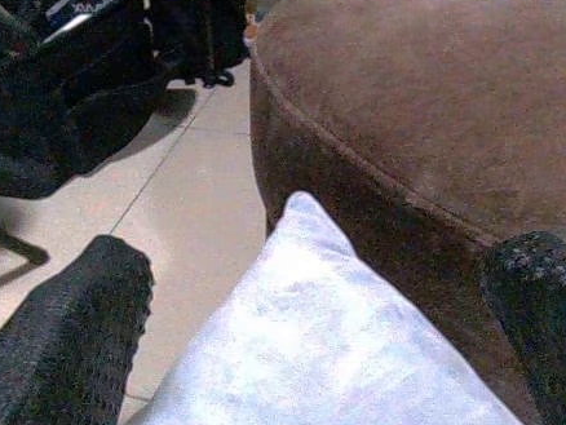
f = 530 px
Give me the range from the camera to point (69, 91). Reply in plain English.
33 in, roughly.
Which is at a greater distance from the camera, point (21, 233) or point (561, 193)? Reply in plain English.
Point (21, 233), by depth.
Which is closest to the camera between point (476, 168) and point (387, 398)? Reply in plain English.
That would be point (387, 398).
